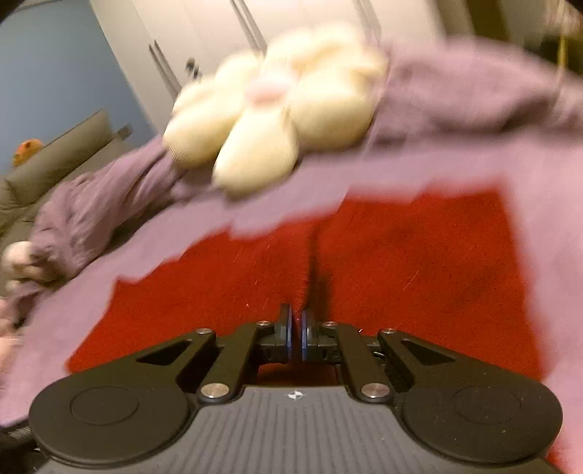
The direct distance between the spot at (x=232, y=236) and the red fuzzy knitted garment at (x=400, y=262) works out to 241 mm.
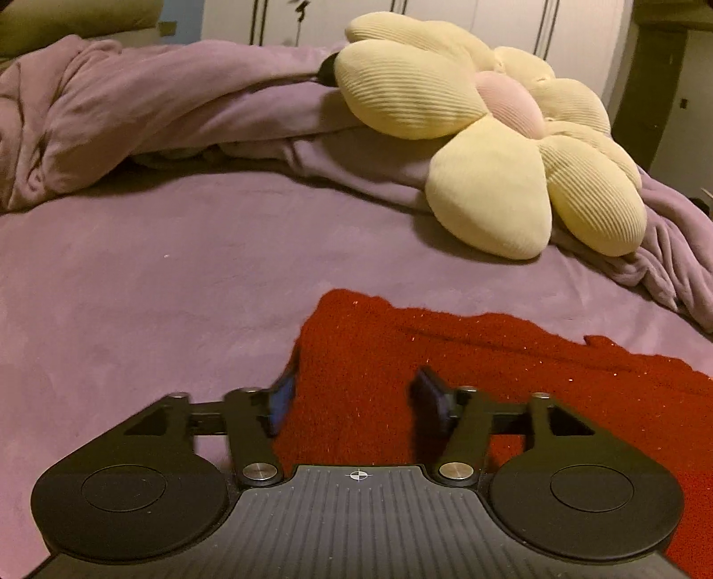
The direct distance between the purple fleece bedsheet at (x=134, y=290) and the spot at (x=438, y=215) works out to 299 mm.
